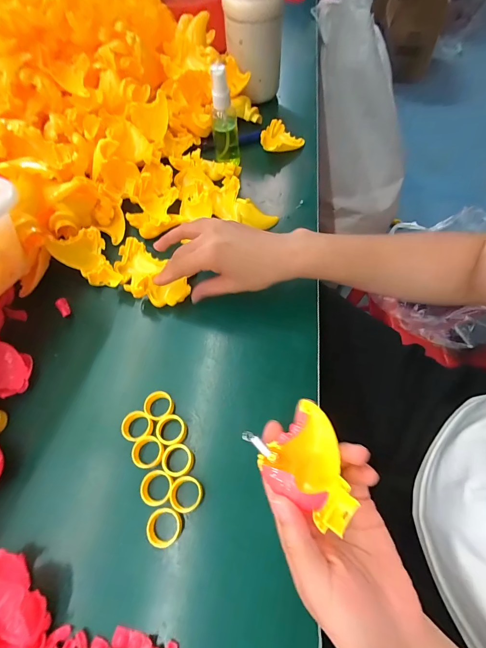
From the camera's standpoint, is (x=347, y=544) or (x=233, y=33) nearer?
(x=347, y=544)

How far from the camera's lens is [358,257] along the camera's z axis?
0.30m

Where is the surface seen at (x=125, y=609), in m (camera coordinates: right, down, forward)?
(-0.086, 0.212, 0.226)

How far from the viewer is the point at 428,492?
1.023 feet

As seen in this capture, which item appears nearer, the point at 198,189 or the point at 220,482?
the point at 220,482

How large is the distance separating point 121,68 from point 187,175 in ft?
0.53

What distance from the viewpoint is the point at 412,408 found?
0.38 meters

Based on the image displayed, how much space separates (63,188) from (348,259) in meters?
0.32

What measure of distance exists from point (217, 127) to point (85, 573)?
1.628ft

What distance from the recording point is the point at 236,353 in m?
0.32

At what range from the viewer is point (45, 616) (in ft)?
0.72

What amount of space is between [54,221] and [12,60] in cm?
21.0

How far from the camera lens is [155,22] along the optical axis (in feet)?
1.51

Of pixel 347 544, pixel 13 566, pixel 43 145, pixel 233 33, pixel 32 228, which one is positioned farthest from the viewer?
pixel 233 33

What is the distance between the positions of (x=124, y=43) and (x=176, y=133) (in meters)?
0.11

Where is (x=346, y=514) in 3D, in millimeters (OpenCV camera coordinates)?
(68, 125, 195)

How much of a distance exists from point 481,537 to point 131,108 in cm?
59.8

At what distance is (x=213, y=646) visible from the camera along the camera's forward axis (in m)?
0.21

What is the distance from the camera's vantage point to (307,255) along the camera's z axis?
293 mm

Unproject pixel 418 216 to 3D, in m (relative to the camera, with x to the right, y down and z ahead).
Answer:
(1.024, -0.617, 1.750)

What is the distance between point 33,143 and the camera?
0.38 metres

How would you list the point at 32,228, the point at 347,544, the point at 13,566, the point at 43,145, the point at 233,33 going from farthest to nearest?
the point at 233,33
the point at 43,145
the point at 32,228
the point at 13,566
the point at 347,544
